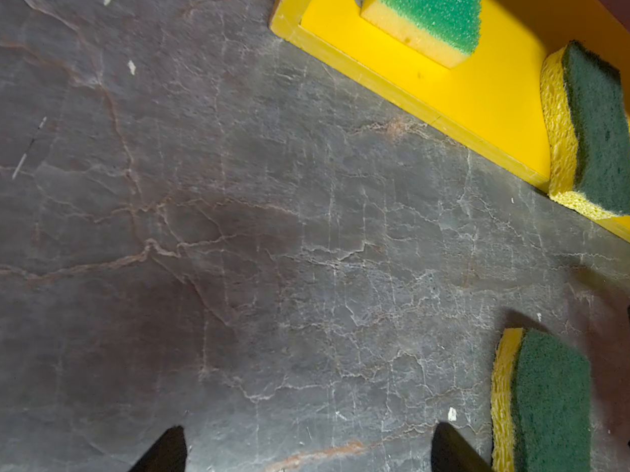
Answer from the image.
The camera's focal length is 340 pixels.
[request] How far does the arm still need to advance before the fingertips are even with the dark green wavy-edged scouring sponge at (542, 373), in metres? Number only.
[reply] 0.088
[request] Say whether the arm needs to shift left or right to align with the dark green wavy-edged scouring sponge at (542, 373).
[reply] right
